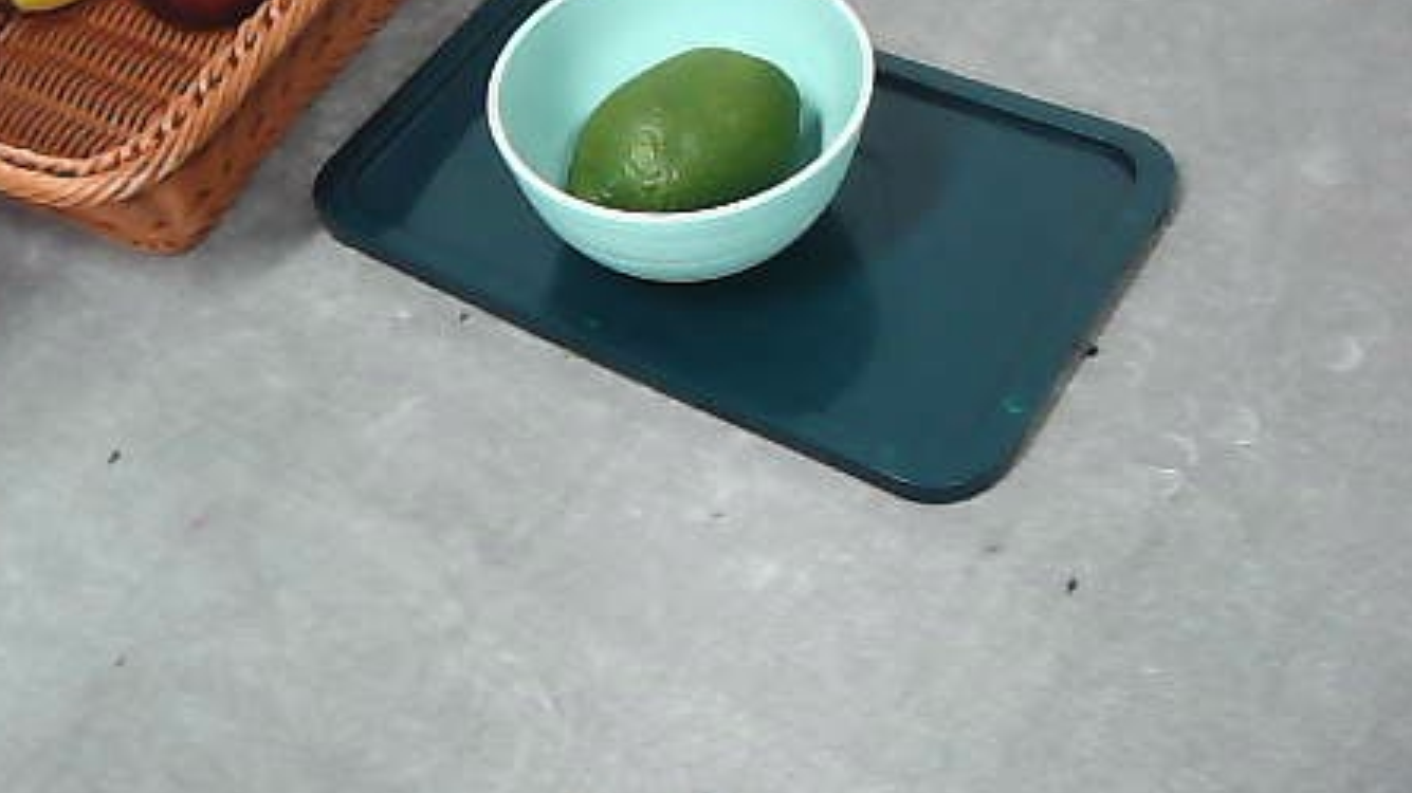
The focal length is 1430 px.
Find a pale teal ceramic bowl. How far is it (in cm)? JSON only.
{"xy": [680, 242], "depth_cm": 42.5}
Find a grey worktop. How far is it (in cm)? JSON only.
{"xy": [556, 613], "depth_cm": 41.3}
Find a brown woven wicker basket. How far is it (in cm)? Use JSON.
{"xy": [80, 71], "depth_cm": 55.4}
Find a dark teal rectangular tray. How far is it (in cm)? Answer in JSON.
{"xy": [997, 264], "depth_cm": 46.3}
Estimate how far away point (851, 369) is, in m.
0.445
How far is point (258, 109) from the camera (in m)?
0.502
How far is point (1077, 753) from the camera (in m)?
0.375
